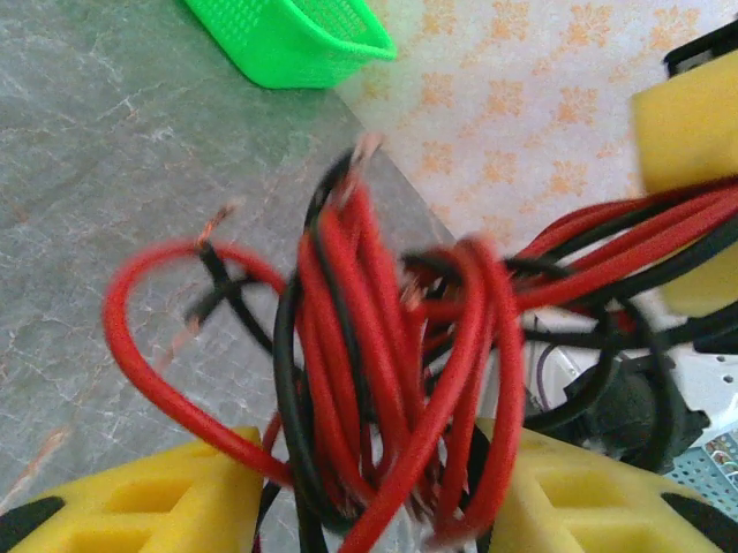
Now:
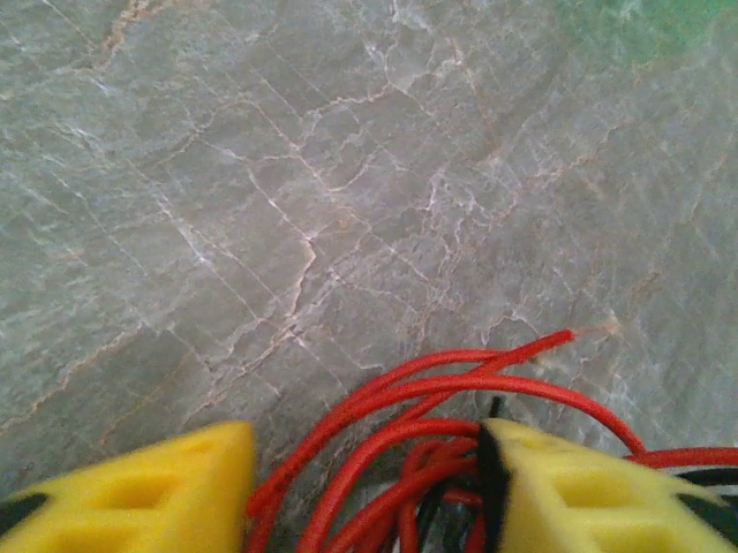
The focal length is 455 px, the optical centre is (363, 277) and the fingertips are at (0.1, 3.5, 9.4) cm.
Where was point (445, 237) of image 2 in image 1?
out of view
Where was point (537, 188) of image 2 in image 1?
[68, 241]
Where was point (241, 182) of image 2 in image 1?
out of view
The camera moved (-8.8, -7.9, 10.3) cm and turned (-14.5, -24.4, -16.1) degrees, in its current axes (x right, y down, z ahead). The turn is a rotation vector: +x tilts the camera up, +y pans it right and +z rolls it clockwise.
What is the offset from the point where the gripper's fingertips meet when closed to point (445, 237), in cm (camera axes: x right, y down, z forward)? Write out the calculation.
Match in image 1: out of view, so can't triangulate
Estimated depth ≈ 13.3 cm
Right of the camera = (x - centre x) × depth / focal length = (445 - 363) × 13.3 / 455 = 2.4 cm
Down from the camera = (y - centre y) × depth / focal length = (237 - 277) × 13.3 / 455 = -1.2 cm
From the fingertips = (right, down, depth) - fingertips = (2.4, -1.2, 13.3) - (0.1, 3.5, 9.4) = (2.3, -4.7, 3.9) cm
Would closing now pinch that exact spot? no
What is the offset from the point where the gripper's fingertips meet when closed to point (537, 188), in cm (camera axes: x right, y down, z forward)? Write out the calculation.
Match in image 1: (68, 241)
Lens distortion: small
Without the rotation = (68, 241) rotated by (14.5, 24.4, 16.1) degrees = (317, 85)
Disparity in x = 317 - 537 = -220 px
Pixels from centre = 317 - 363 = -46 px
Depth = (focal length × move right - pixels from centre × move ahead) / disparity = (455 × (-8.8) - (-46) × 10.3) / (-220) = (-4004 - (-473.8)) / (-220) = -3530.2 / (-220) = 16.0 cm
Right of the camera = (x - centre x) × depth / focal length = (537 - 363) × 16.0 / 455 = 6.1 cm
Down from the camera = (y - centre y) × depth / focal length = (188 - 277) × 16.0 / 455 = -3.1 cm
From the fingertips = (right, down, depth) - fingertips = (6.1, -3.1, 16.0) - (0.1, 3.5, 9.4) = (6.0, -6.6, 6.6) cm
Would closing now pinch that exact spot? no
